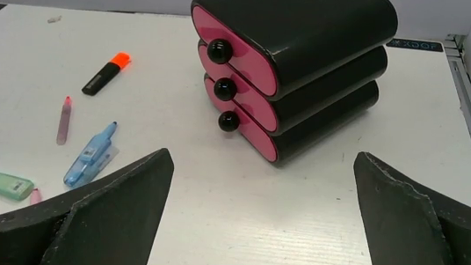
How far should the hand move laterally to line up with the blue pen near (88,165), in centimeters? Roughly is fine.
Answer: 25 centimeters left.
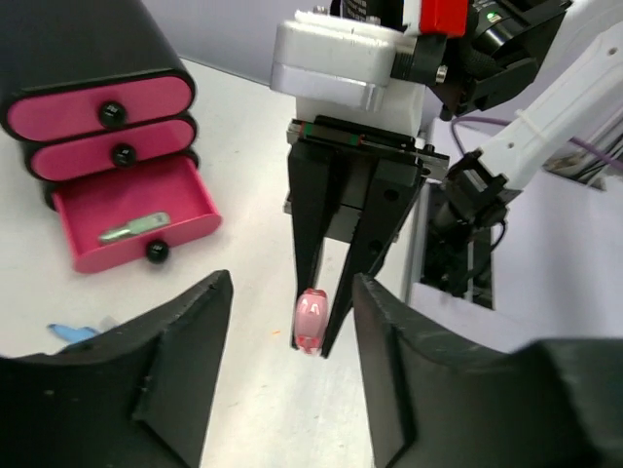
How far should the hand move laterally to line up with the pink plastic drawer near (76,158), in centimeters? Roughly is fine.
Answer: 25 centimeters left.
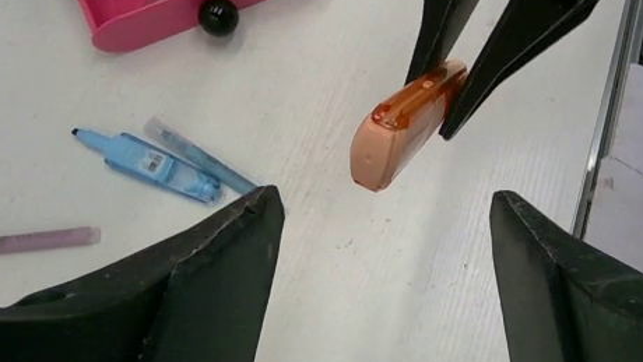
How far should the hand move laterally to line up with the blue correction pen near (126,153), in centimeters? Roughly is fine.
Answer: 19 centimeters left.
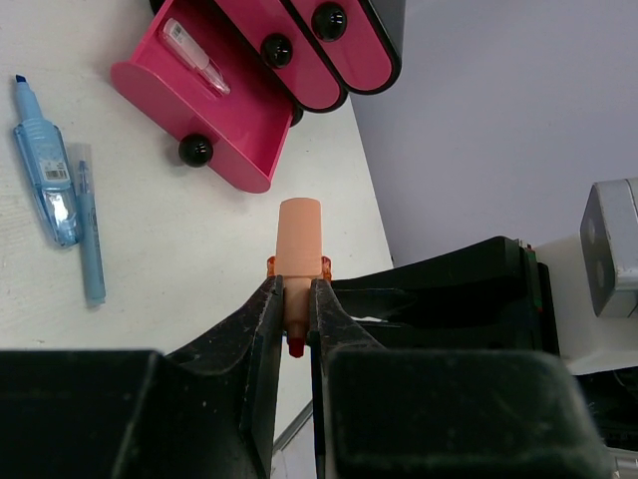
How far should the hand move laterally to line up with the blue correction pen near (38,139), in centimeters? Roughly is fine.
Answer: 18 centimeters left.
